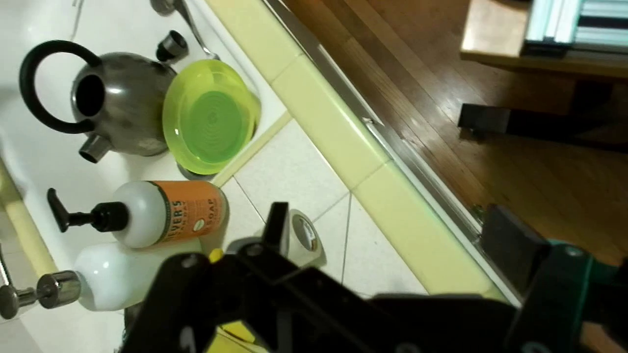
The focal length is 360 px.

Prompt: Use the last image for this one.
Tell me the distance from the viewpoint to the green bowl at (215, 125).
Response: 0.609 m.

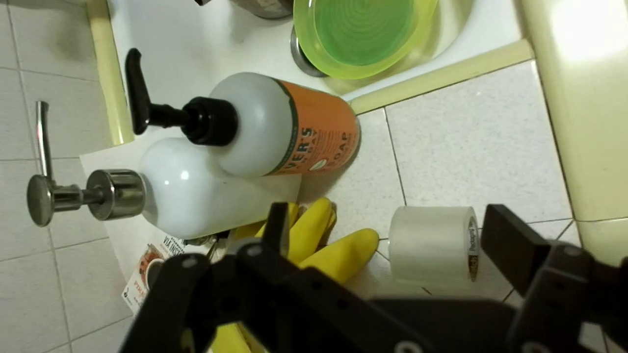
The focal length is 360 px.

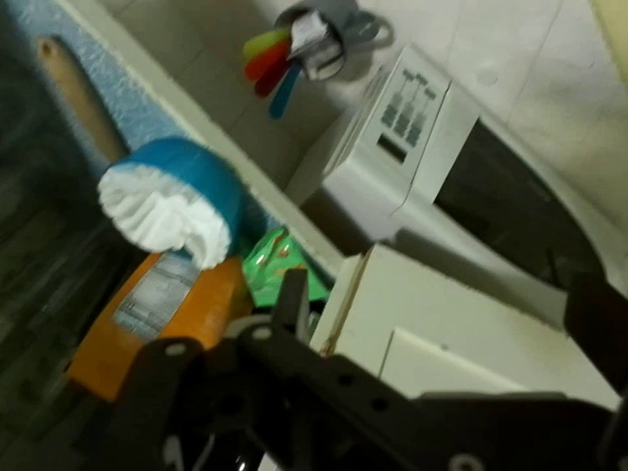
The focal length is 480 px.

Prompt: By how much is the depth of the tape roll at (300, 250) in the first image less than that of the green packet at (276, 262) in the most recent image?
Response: 0.059 m.

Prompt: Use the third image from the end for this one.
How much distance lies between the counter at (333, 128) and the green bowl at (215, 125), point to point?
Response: 0.290 m.

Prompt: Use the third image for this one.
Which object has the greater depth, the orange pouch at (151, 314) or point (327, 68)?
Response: Point (327, 68).

